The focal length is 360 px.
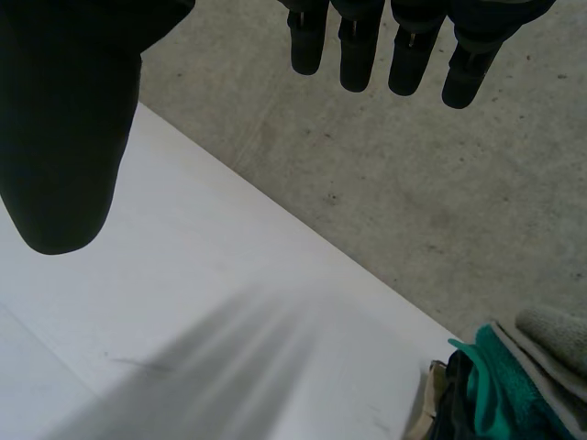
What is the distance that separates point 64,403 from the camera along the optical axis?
192 millimetres

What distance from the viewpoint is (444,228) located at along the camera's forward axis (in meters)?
0.659

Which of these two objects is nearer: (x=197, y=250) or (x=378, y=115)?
(x=197, y=250)

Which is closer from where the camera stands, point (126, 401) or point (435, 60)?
point (126, 401)

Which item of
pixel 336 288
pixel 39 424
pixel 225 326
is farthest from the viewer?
pixel 336 288

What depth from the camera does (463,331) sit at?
26.67 inches

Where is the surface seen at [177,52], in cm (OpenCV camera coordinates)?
(-24.2, -35.3, 77.0)

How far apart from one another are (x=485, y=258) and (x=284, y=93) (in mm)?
487

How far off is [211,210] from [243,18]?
438 mm

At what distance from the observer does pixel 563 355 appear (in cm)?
25.1

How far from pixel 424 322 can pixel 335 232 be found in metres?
0.230

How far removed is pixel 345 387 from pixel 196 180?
0.385 metres

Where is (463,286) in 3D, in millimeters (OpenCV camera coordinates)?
(321, 129, 665)

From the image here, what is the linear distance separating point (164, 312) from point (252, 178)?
1.627 ft

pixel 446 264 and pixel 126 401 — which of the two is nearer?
pixel 126 401

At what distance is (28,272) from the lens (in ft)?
0.816

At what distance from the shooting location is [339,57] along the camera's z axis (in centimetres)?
67.0

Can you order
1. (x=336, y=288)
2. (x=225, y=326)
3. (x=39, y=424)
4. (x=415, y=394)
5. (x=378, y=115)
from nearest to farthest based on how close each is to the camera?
(x=39, y=424), (x=225, y=326), (x=415, y=394), (x=336, y=288), (x=378, y=115)

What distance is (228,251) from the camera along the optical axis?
432 mm

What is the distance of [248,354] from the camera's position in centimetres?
29.9

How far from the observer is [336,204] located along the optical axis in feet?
2.342

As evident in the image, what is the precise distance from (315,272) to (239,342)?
23.8 centimetres

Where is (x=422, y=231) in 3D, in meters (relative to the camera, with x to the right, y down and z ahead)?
(0.246, 0.027, 0.672)
